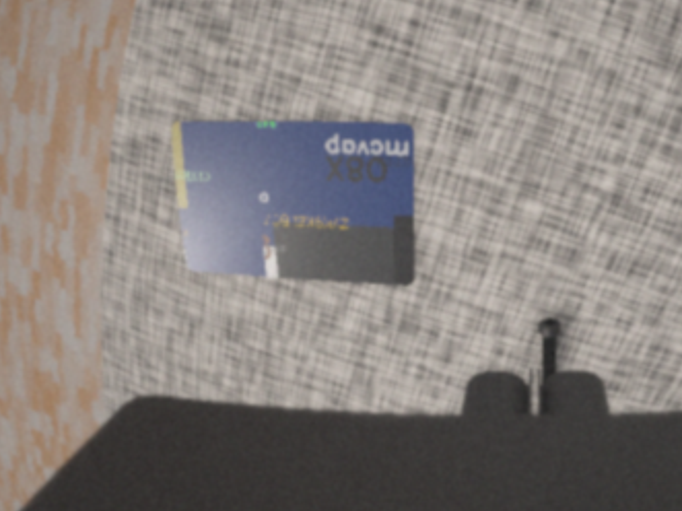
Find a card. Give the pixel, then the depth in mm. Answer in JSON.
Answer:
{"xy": [297, 198], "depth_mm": 203}

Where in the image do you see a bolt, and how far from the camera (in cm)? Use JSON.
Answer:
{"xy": [549, 345], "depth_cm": 19.1}

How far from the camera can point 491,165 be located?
7.14 inches

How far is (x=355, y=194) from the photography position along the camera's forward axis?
197 mm

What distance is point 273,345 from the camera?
229mm

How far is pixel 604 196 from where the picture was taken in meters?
0.174

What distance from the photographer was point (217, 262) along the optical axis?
222 millimetres

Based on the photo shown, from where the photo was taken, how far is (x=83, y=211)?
1.119m

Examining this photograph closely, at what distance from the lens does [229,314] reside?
0.753 ft
